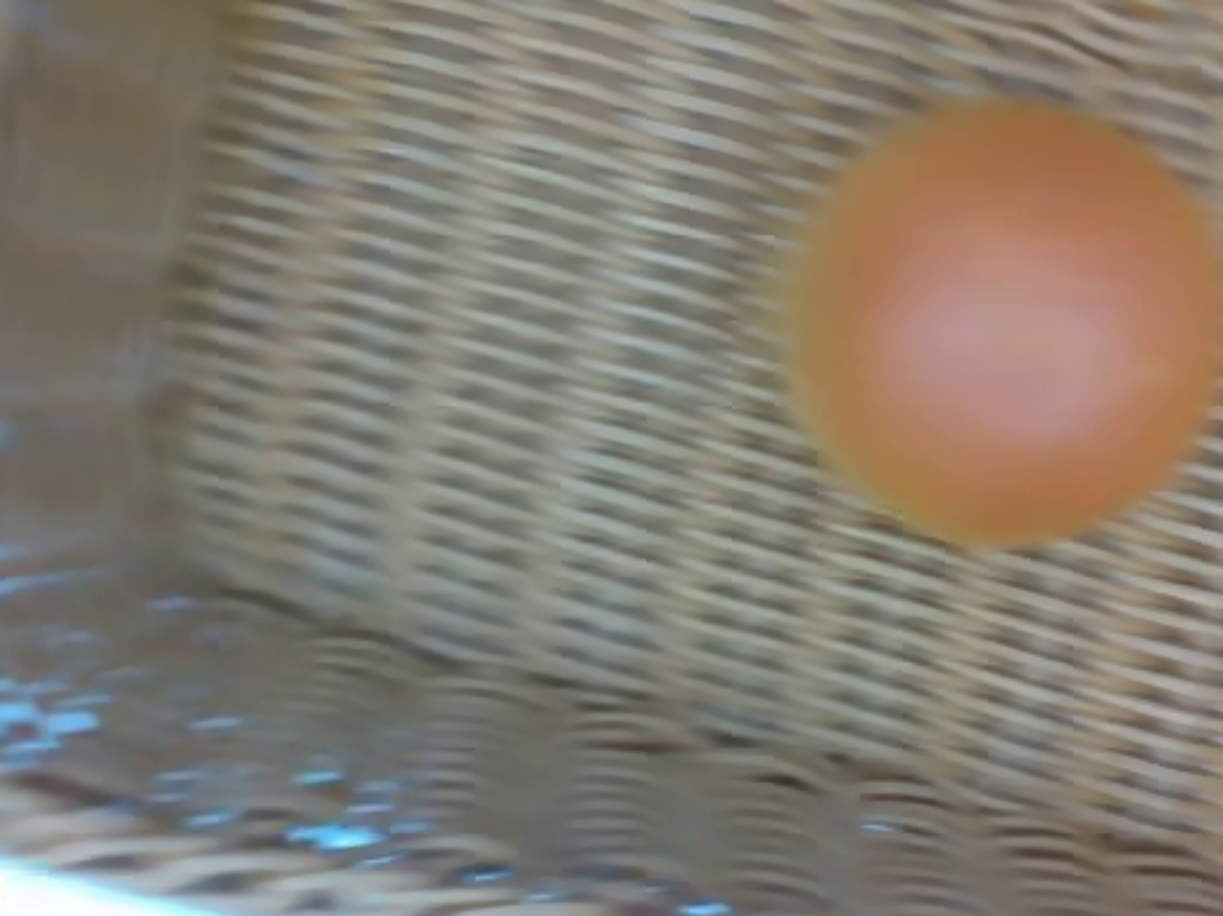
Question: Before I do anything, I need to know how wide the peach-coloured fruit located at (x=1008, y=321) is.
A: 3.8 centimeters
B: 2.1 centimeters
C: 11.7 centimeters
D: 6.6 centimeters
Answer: D

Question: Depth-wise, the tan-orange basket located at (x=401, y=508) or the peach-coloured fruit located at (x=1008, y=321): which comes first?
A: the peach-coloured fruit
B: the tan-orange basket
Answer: A

